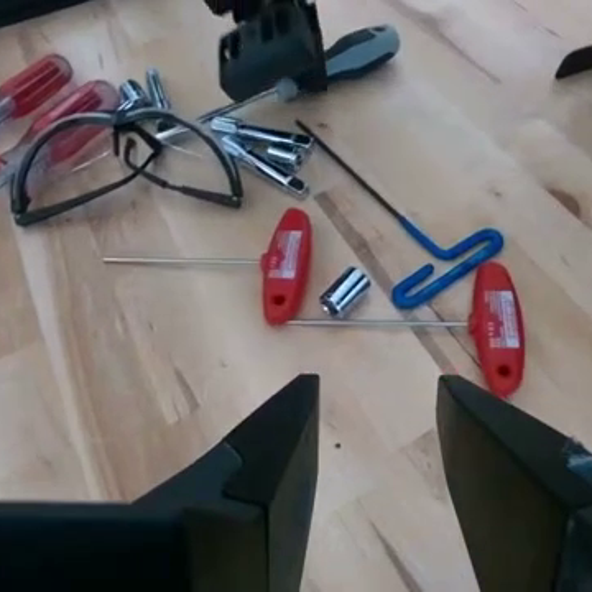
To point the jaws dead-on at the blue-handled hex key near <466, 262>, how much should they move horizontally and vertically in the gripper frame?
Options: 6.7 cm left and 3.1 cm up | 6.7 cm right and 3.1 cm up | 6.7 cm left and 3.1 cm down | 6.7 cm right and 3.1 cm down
6.7 cm right and 3.1 cm down
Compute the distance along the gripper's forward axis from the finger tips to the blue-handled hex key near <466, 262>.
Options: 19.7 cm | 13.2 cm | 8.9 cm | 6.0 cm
19.7 cm
